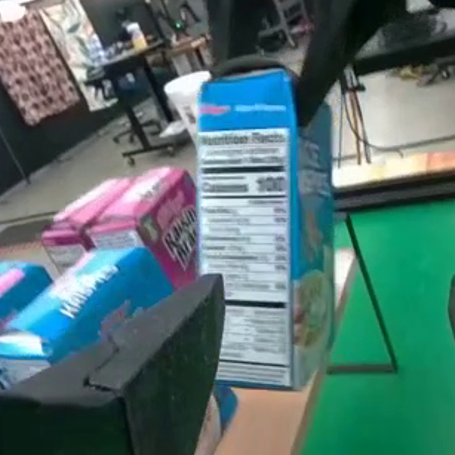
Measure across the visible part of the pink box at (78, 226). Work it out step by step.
Actual size ~ 7.4 cm
Endpoints: (49, 256), (126, 179)
Apparent size = sqrt((126 - 49)**2 + (256 - 179)**2) = 109 px
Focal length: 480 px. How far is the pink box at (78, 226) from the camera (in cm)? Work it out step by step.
Depth = focal length * actual size / apparent size = 480 * 7.4 / 109 = 32.6 cm
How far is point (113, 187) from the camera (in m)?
0.35
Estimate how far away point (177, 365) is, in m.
0.08
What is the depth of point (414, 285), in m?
0.56
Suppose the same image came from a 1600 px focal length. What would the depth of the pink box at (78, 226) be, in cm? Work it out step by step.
Depth = focal length * actual size / apparent size = 1600 * 7.4 / 109 = 108.6 cm
